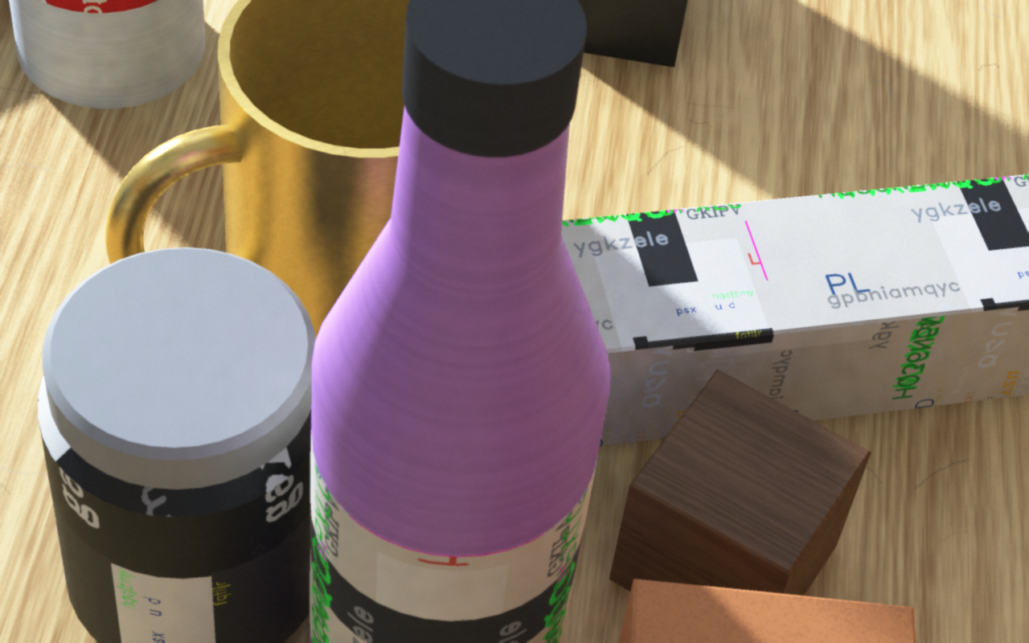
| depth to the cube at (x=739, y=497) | 50.6 cm |
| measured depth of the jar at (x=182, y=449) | 44.0 cm |
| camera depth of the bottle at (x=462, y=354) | 37.3 cm |
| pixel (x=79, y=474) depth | 45.5 cm |
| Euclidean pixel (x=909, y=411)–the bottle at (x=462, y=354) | 24.7 cm |
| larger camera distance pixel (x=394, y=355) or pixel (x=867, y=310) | pixel (x=867, y=310) |
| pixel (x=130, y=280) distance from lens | 46.8 cm |
